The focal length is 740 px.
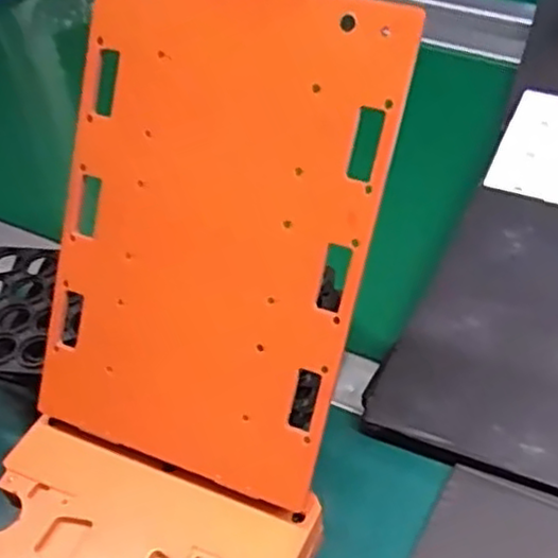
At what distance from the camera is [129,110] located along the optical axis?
375mm

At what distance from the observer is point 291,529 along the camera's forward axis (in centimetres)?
35.7

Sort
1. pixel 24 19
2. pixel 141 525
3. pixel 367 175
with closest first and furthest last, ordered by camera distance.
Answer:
pixel 367 175 < pixel 141 525 < pixel 24 19

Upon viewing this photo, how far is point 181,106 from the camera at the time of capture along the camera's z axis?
36.5cm

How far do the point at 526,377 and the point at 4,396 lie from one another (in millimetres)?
329

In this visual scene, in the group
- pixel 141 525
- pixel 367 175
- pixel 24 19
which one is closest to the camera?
pixel 367 175

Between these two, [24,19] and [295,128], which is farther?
[24,19]

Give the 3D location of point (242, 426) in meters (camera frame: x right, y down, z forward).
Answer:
(-0.017, 0.074, 0.361)

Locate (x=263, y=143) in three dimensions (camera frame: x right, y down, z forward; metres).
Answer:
(-0.006, -0.060, 0.351)

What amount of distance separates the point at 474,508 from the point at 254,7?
0.902 feet

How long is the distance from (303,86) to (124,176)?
102 mm

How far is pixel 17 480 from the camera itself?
1.295 feet

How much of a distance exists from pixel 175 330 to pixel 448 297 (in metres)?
0.199

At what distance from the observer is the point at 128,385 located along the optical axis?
0.388 meters

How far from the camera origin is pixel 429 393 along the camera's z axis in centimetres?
43.5

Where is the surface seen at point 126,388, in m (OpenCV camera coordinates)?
(-0.078, 0.059, 0.388)

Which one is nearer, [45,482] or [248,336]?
[248,336]

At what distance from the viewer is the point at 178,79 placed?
0.364m

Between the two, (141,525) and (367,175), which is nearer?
(367,175)

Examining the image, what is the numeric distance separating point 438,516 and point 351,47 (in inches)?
9.60

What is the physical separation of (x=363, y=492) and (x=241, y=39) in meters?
0.241

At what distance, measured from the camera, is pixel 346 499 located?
0.401m

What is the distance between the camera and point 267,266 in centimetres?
35.2
